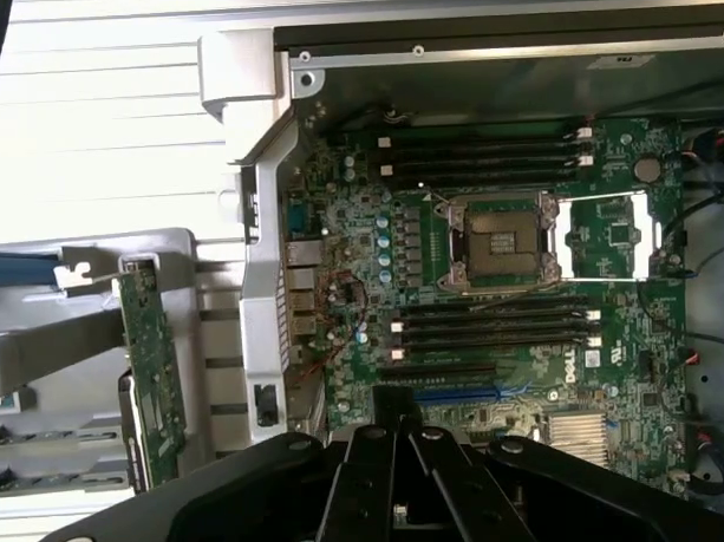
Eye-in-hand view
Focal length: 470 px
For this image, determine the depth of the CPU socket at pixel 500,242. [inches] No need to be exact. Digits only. 14
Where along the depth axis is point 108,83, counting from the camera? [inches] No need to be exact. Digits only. 15
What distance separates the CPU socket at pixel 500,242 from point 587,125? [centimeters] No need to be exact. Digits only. 11
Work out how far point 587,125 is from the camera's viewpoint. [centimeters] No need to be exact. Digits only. 34
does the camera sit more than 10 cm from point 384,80 yes
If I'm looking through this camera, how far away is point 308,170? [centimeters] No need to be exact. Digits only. 35
